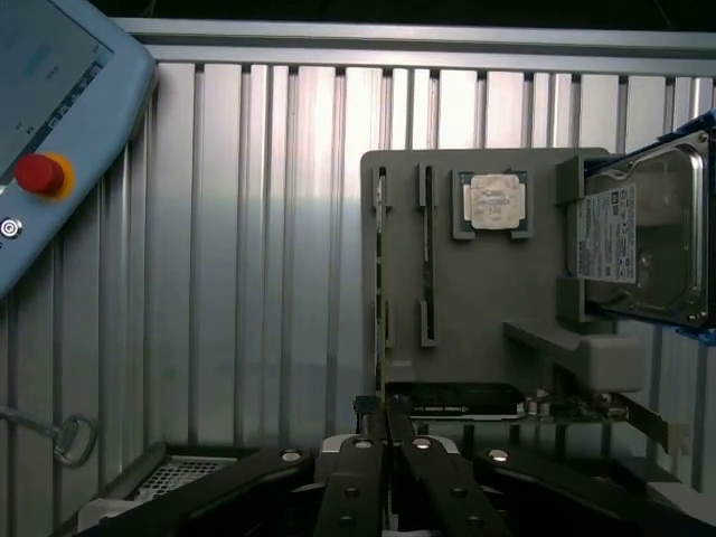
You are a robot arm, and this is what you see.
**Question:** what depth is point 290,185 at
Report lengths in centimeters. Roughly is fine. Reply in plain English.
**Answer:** It's roughly 37 cm from the lens.

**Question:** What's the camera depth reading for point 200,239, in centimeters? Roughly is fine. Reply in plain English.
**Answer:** 37 cm or so.

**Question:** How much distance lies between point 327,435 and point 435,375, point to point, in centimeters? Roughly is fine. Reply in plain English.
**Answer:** Close to 11 cm.

